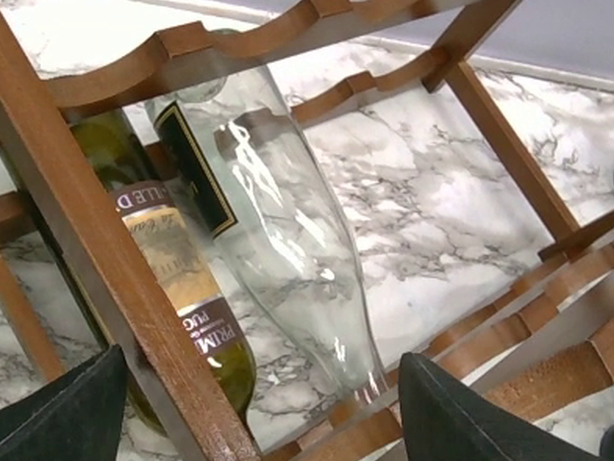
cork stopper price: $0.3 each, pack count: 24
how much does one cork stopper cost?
$0.3 each
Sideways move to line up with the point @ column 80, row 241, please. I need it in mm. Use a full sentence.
The side-to-side move that centers the gripper on the point @ column 80, row 241 is 42 millimeters to the left.
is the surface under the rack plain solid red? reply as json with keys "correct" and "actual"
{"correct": false, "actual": "white with grey marble-like veins"}
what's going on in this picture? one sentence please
a brown wooden rack holds a clear glass bottle and green glass beside it, over a white marble-patterned surface, with dark gripper fingers at the bottom edge.
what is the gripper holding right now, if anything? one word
nothing
